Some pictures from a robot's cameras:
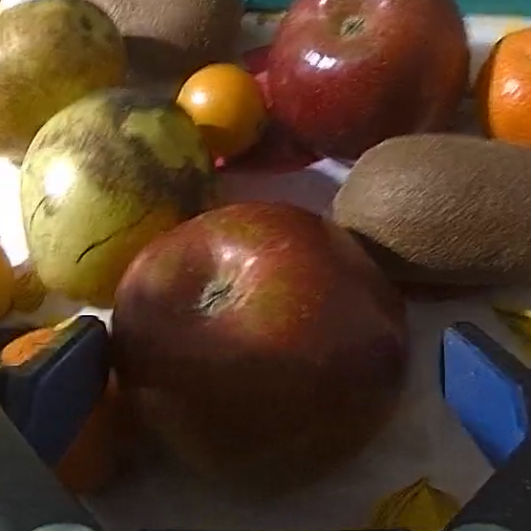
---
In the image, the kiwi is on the right.
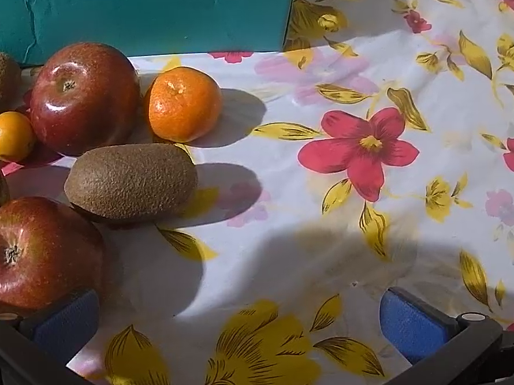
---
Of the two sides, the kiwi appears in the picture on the left.
